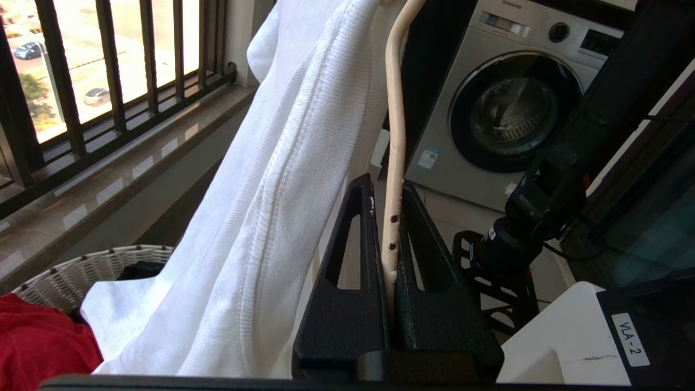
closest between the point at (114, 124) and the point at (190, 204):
point at (114, 124)
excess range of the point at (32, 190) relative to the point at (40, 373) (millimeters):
255
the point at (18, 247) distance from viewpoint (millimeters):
623
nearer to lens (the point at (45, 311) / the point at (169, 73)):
point at (45, 311)
